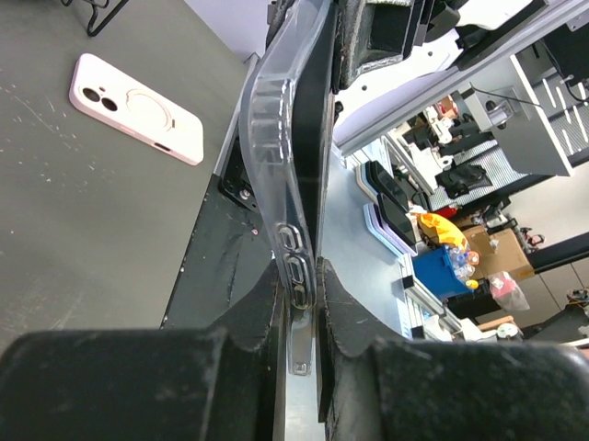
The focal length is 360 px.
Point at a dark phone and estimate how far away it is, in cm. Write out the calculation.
Pixel: (383, 183)
Edge pixels: (367, 165), (408, 209)
Apparent size = sqrt((408 - 367)**2 + (209 - 165)**2) = 60 px
True size ~ 15.4 cm
Depth = focal length * true size / apparent size = 360 * 15.4 / 60 = 92.4 cm
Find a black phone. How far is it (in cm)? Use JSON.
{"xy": [396, 218], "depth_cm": 80.8}
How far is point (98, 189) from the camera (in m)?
0.321
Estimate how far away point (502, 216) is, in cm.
461.9
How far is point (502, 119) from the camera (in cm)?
89.3
